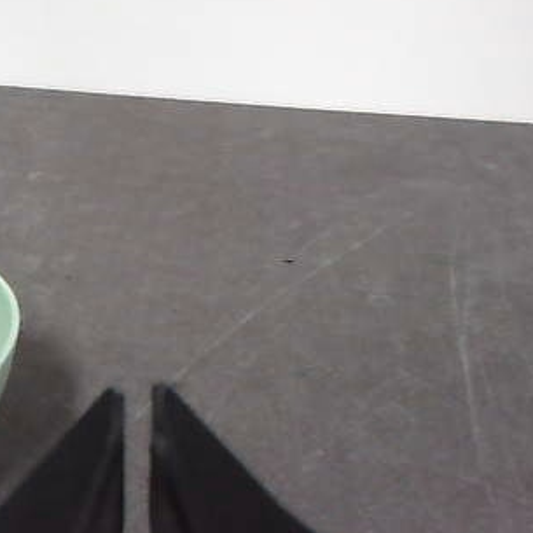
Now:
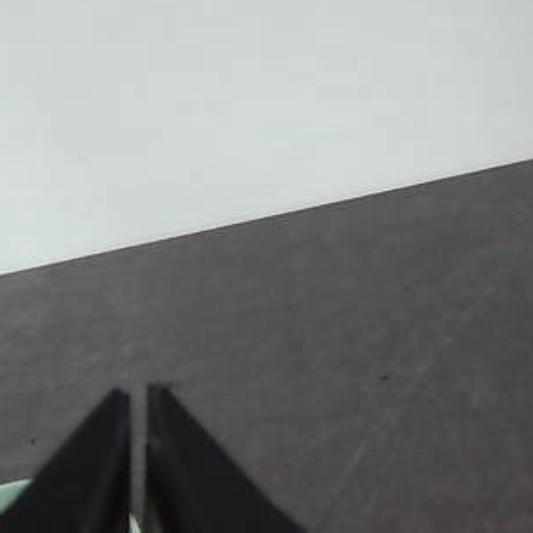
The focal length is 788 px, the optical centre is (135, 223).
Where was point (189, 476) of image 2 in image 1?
on the gripper
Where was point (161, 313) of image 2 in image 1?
[78, 154]
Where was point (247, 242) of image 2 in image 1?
[182, 117]
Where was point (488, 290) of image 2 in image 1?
[407, 214]
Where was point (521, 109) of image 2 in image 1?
[482, 67]
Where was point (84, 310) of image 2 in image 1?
out of view
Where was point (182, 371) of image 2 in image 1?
[87, 208]
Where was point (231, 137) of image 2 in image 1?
[198, 6]
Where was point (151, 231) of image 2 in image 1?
[86, 81]
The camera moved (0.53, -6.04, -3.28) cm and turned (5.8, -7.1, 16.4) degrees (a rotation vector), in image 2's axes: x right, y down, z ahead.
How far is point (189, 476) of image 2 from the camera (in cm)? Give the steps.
Match in image 1: it moves with the camera, so can't triangulate
Depth by eye ≈ 9.4 cm
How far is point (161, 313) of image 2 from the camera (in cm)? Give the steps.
Match in image 1: (78, 154)
Lens distortion: small
With the camera's turn undone = (78, 154) rotated by (-5.8, 7.1, -16.4) degrees = (169, 238)
Shift in y = 238 - 313 = -75 px
Pixels from centre = 238 - 223 = 15 px
Depth = (focal length · move down - pixels from centre · move ahead) / shift = (788 · (-6.04) - 15 · (-3.28)) / (-75) = (-4759.52 - (-49.2)) / (-75) = -4710.32 / (-75) = 62.8 cm
